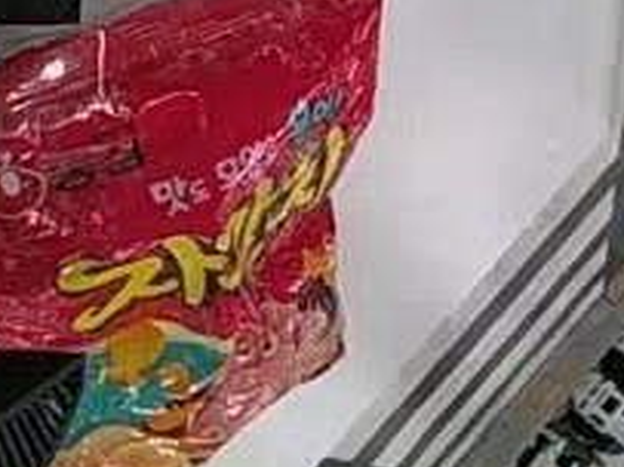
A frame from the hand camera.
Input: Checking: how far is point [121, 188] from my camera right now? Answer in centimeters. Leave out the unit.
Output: 19.2
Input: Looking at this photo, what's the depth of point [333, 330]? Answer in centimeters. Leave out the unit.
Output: 32.3
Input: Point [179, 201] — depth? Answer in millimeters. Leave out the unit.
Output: 203
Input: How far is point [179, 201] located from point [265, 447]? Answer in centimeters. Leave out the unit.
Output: 36.5
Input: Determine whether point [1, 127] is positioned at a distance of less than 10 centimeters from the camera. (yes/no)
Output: No.
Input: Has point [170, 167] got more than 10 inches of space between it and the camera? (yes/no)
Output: No.
